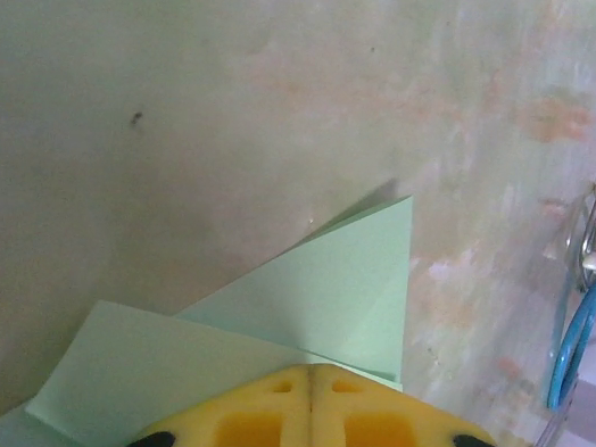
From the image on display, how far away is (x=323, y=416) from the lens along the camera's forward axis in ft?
0.225

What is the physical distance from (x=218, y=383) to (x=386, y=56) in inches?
2.79

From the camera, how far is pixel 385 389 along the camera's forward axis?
0.078 m

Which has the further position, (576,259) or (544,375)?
(544,375)

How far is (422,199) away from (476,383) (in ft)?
0.441

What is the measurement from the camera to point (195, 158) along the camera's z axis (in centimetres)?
6.3

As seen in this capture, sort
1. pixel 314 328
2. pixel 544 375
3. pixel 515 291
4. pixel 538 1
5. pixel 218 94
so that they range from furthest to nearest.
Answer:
1. pixel 544 375
2. pixel 515 291
3. pixel 538 1
4. pixel 314 328
5. pixel 218 94

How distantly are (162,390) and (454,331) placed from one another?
0.421ft

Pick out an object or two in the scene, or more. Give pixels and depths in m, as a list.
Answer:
- paper plane (329, 290): 0.093 m

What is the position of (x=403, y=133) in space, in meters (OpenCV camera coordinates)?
(0.025, -0.021, 0.104)

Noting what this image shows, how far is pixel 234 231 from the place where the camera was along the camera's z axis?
0.072 meters

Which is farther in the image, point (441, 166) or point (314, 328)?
point (441, 166)

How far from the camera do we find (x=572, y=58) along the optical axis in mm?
201

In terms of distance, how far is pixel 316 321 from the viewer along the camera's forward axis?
0.302ft

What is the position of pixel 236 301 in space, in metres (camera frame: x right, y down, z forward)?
(-0.010, 0.013, 0.076)

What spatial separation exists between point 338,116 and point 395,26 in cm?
2.5

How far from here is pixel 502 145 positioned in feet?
0.516

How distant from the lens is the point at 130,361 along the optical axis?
0.209 ft
